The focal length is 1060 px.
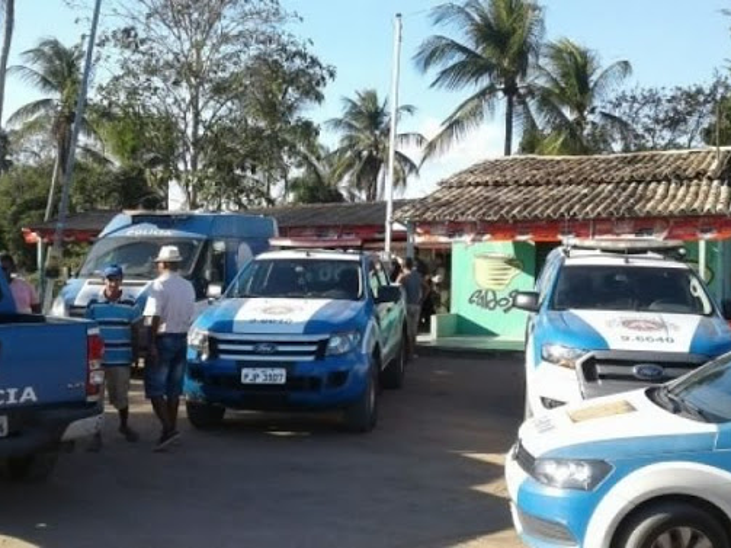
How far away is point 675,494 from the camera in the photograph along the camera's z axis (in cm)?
529

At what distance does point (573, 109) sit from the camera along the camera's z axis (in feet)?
121

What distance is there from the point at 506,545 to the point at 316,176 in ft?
137

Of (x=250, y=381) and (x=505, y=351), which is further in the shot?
(x=505, y=351)

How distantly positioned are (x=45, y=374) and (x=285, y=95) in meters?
18.4

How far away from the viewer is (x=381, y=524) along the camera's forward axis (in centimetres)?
706

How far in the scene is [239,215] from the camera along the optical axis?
15.0m

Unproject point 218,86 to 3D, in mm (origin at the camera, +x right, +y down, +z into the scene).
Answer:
(-3353, -4283, 24044)

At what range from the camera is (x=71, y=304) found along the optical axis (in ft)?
43.6

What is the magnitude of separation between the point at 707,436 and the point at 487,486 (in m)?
3.20

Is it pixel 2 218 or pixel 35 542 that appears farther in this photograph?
pixel 2 218

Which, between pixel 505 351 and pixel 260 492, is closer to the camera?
pixel 260 492

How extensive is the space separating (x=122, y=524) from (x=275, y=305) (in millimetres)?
3950

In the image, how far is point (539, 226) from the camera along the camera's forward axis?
1922 cm

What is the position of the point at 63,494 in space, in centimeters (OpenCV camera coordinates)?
(-221, 162, 767)

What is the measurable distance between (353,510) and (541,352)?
8.11 ft

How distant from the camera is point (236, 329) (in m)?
10.1

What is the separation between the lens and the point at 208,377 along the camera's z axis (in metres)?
10.1

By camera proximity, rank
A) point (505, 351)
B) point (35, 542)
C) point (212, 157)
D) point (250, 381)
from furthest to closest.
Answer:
point (212, 157) → point (505, 351) → point (250, 381) → point (35, 542)

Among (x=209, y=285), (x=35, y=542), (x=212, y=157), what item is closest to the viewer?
(x=35, y=542)

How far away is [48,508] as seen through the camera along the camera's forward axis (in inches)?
287

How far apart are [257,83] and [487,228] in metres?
7.35

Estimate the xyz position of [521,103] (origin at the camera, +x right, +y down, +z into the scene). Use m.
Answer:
(5.38, -5.89, 36.72)
